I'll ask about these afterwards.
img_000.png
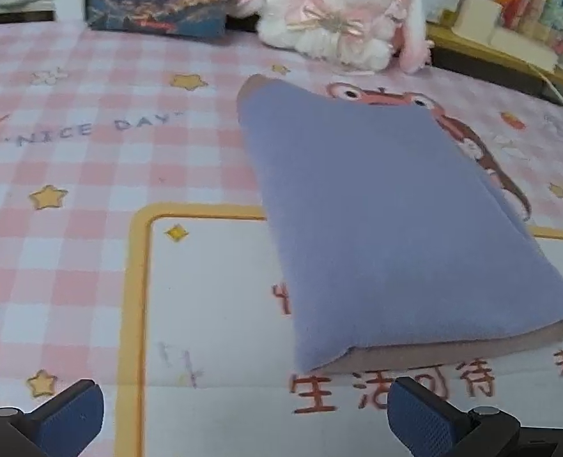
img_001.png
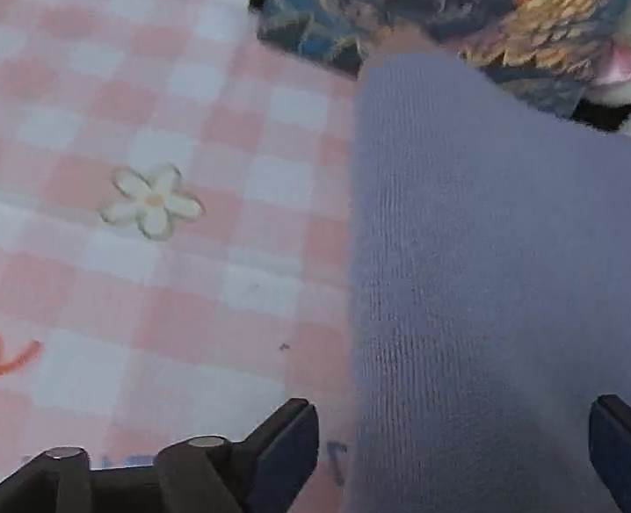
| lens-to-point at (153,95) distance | 29.0 cm |
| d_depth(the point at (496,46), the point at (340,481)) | 9.6 cm |
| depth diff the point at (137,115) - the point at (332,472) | 8.0 cm |
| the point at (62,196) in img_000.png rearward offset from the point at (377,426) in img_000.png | 7.3 cm |
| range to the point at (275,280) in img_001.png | 24.2 cm |
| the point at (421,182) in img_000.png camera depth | 30.4 cm |
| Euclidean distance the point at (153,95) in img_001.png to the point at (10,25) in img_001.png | 9.7 cm |
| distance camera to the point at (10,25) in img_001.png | 30.0 cm |
